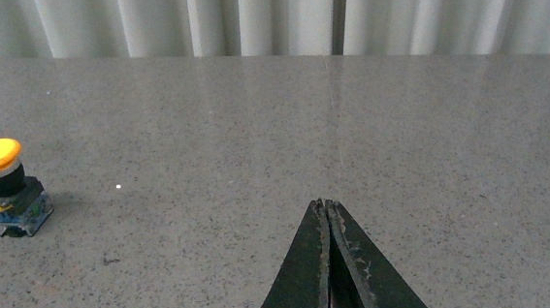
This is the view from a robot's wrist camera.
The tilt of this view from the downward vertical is 55°.
